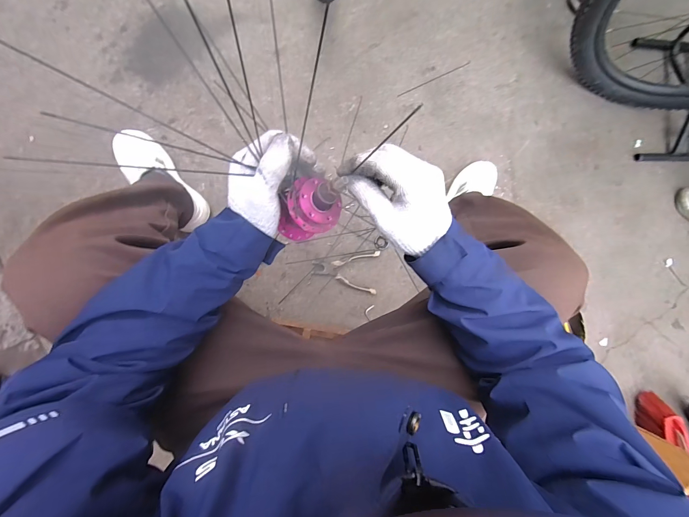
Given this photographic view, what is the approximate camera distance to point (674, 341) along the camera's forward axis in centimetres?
99.9

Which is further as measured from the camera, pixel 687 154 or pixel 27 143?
pixel 687 154

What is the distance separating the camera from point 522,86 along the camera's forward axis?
3.119 ft

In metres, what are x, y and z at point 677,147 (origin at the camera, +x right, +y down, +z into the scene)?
(1.105, -0.370, 1.032)

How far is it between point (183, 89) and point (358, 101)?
1.520 ft

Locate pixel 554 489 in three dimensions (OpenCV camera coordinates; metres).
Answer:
(0.156, 0.171, 0.230)

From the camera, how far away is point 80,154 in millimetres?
774

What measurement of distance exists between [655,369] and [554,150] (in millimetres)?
767

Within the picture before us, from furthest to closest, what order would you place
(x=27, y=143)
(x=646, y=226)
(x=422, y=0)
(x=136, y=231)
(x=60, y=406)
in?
(x=646, y=226) → (x=422, y=0) → (x=27, y=143) → (x=136, y=231) → (x=60, y=406)

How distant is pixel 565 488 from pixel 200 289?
1.152 ft

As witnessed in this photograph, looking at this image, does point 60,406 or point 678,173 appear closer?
point 60,406

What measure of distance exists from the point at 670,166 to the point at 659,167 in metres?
0.038

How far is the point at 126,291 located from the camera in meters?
0.321

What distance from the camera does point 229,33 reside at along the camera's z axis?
0.823 meters

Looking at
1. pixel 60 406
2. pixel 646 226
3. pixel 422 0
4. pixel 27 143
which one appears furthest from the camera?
pixel 646 226

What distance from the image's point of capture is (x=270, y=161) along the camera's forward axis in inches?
12.09

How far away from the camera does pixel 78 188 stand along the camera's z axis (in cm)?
76.4

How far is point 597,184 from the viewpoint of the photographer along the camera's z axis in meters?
1.001

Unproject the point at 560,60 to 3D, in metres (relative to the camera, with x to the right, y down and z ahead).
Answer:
(0.669, -0.614, 0.965)

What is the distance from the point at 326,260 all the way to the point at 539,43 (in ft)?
3.097

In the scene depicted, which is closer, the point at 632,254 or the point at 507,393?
the point at 507,393

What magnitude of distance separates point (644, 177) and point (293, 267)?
1162 mm

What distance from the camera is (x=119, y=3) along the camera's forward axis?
2.554 ft
